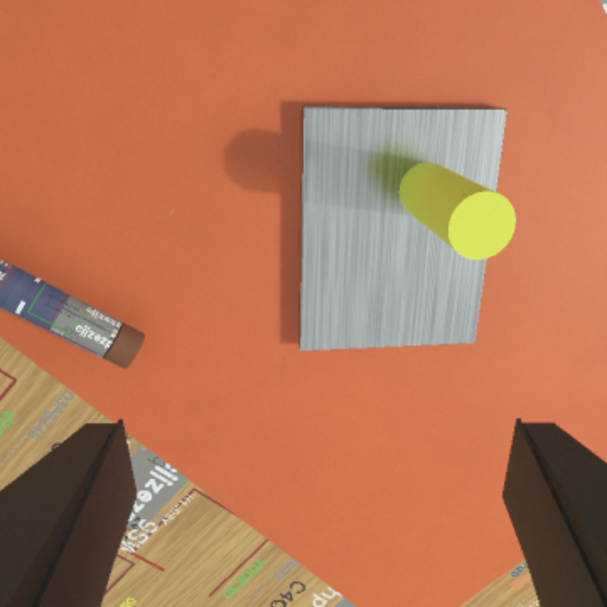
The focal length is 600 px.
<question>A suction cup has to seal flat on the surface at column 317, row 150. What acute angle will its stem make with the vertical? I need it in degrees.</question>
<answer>0 degrees</answer>
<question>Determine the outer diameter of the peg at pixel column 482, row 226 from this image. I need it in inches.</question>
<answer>1 in</answer>
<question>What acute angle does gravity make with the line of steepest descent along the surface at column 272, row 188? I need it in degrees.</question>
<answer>90 degrees</answer>
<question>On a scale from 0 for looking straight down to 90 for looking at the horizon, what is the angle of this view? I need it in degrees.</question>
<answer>24 degrees</answer>
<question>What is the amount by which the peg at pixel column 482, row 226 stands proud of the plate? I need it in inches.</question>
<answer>2 in</answer>
